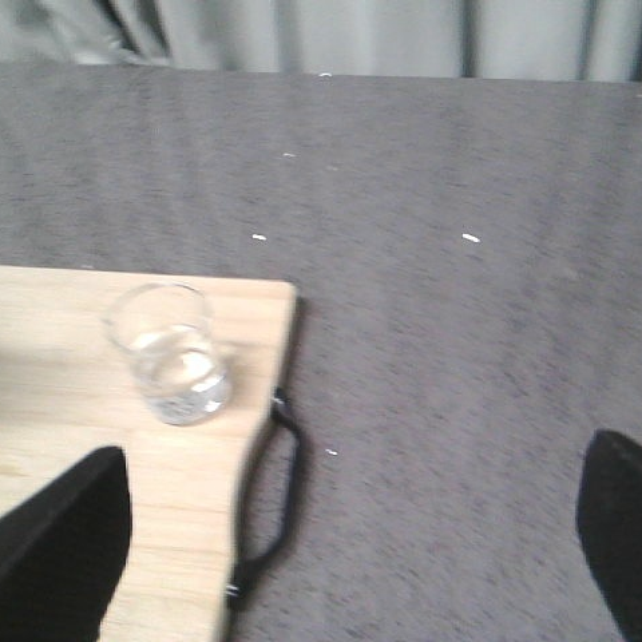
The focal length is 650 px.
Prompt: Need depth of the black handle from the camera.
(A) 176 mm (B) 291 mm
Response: (B) 291 mm

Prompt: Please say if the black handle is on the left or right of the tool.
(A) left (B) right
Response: (A) left

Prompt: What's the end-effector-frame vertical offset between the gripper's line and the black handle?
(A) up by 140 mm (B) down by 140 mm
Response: (B) down by 140 mm

